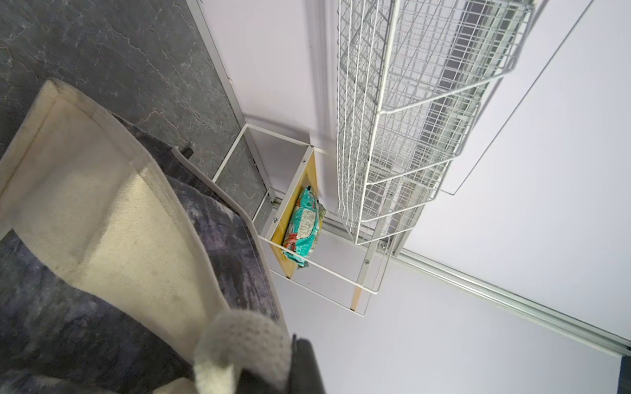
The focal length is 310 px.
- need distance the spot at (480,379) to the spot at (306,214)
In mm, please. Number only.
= 640
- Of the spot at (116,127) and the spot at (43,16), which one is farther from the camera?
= spot at (43,16)
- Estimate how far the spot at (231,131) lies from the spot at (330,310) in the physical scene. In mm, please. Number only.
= 591
